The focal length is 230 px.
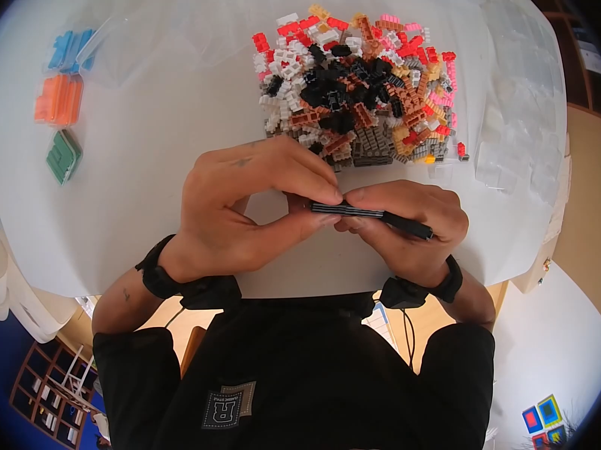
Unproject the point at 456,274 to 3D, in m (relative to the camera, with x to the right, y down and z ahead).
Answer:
(0.159, 0.050, 0.192)

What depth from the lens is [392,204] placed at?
12.3 centimetres

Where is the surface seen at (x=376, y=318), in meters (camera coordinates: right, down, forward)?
(0.510, 0.621, 1.390)

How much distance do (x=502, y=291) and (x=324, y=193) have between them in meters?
2.559

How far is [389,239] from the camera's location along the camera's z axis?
14.6cm

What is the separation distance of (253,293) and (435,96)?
0.256 m

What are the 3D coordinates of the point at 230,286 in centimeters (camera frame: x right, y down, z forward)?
(-6.2, 5.5, 19.5)

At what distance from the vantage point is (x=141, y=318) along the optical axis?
197mm

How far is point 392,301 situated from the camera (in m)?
0.224

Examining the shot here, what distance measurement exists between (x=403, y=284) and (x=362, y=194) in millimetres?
145

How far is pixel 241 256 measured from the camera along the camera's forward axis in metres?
0.128

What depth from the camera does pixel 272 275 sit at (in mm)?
232

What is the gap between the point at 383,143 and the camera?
173 mm

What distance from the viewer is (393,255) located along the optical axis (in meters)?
0.150

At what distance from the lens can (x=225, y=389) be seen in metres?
0.202
